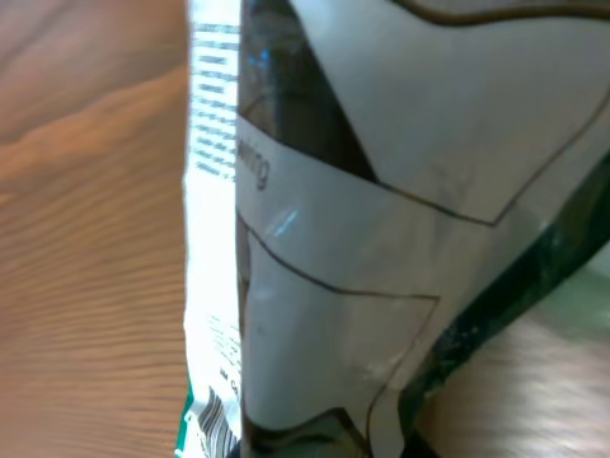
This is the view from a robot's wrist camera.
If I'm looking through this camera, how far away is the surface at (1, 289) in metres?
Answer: 0.220 m
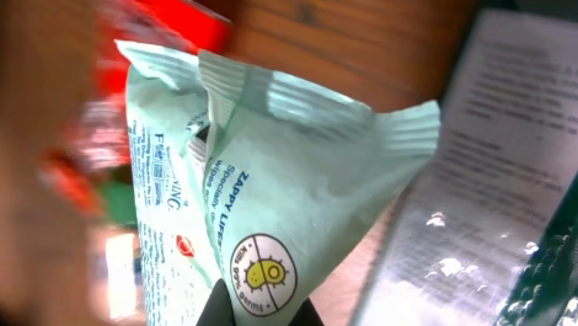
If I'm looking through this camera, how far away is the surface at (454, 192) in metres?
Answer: 0.172 m
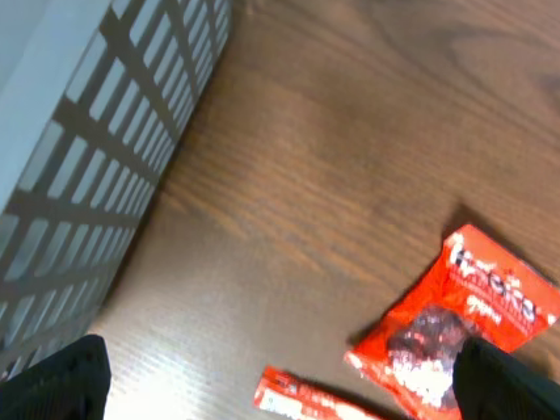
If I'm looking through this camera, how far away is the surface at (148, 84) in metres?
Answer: 0.221 m
